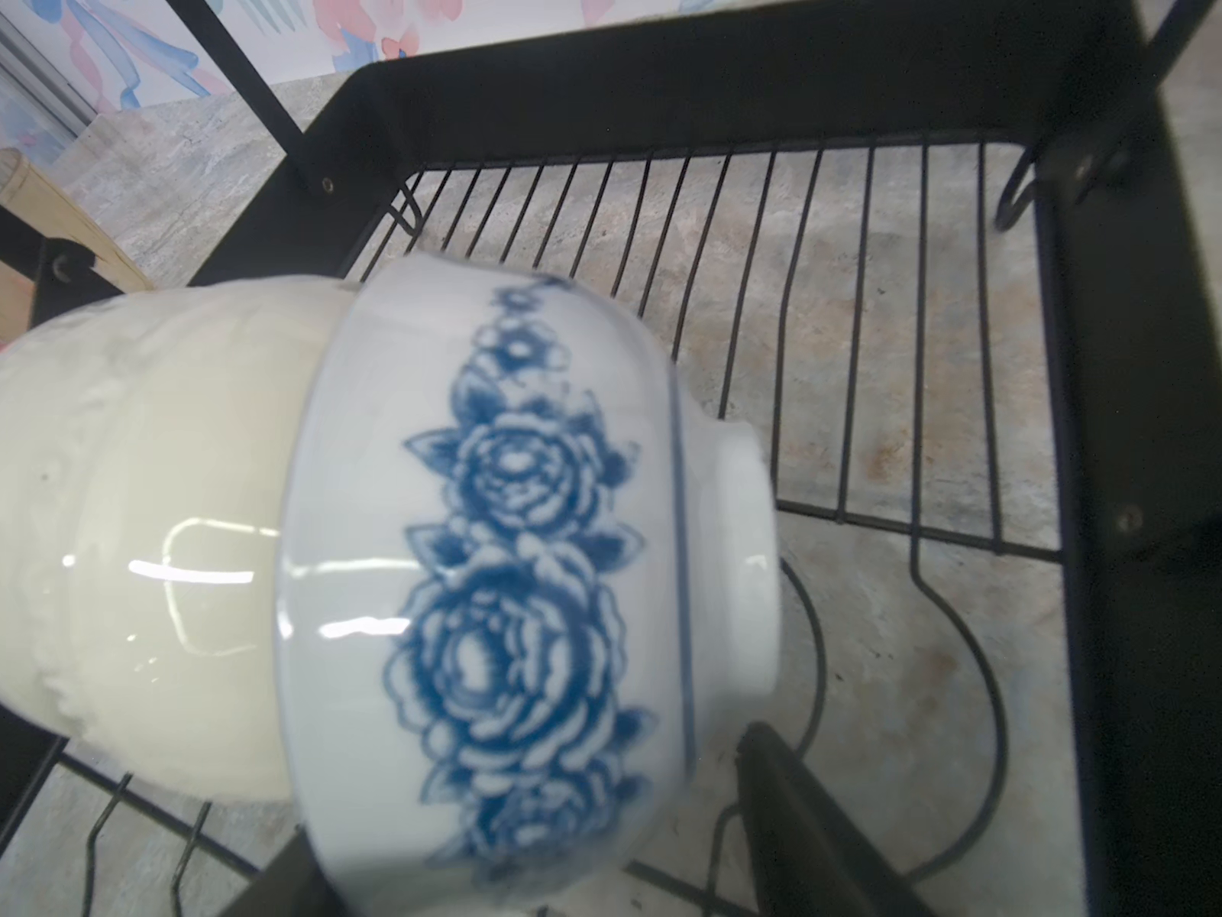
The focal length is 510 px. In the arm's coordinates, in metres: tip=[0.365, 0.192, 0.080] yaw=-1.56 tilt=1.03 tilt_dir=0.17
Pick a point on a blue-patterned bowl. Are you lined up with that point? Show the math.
Blue-patterned bowl: pixel (511, 556)
Spot straight below the gripper: (571, 752)
Gap right in the image: about 0.005 m, ignoring height (the point only appears left of the landing spot because of the viewpoint)
Gap up in the image: about 0.017 m
Image right, in the arm's axes = (cos(yaw), sin(yaw)) = (cos(-1.56), sin(-1.56)) = (0.011, -1.000)
Image up, in the arm's axes = (-sin(yaw), cos(yaw)) = (1.000, 0.011)
Move = gap right * image right + gap up * image up = 0.005 * (0.011, -1.000) + 0.017 * (1.000, 0.011) = (0.017, -0.005) m
New position = tip + move = (0.365, 0.192) + (0.017, -0.005) = (0.382, 0.187) m
Distance to move = sqrt(0.017^2 + (-0.005)^2) = 0.018 m
Lined up (within 0.02 m)? 0.018 < 0.02, so yes
